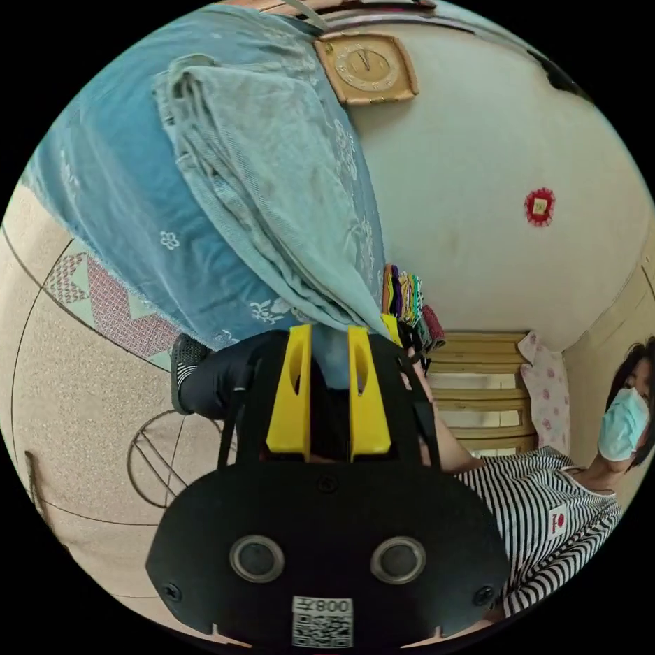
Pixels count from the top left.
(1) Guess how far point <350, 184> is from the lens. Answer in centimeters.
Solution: 59 cm
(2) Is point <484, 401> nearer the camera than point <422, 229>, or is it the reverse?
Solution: point <422, 229>
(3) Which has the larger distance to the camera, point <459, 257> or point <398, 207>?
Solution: point <459, 257>
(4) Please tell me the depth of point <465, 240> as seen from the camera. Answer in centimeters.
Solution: 107 cm
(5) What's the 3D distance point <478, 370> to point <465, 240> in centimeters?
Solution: 133 cm
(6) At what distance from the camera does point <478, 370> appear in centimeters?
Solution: 164 cm
